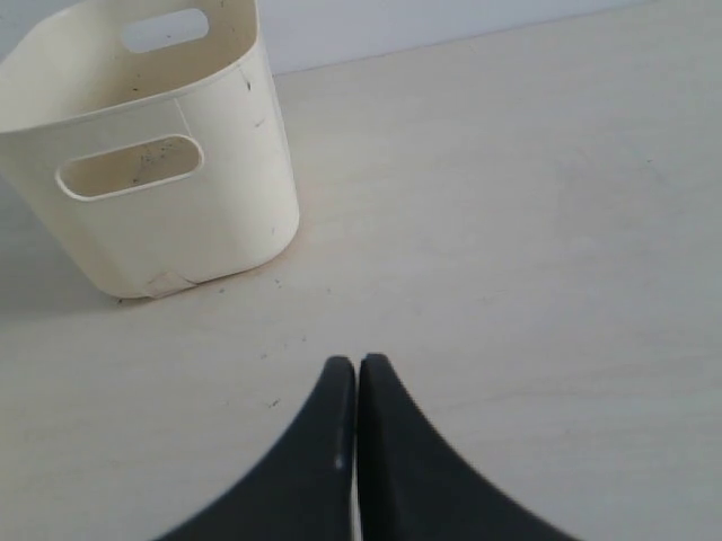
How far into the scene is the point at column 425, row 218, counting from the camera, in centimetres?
39.4 centimetres
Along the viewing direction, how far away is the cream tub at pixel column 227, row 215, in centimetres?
34.5 centimetres
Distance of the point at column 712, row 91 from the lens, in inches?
17.4 inches
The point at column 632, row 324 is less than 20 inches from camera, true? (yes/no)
yes
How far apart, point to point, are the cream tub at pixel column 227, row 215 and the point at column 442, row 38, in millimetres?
378 millimetres
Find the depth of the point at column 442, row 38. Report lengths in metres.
0.609 metres
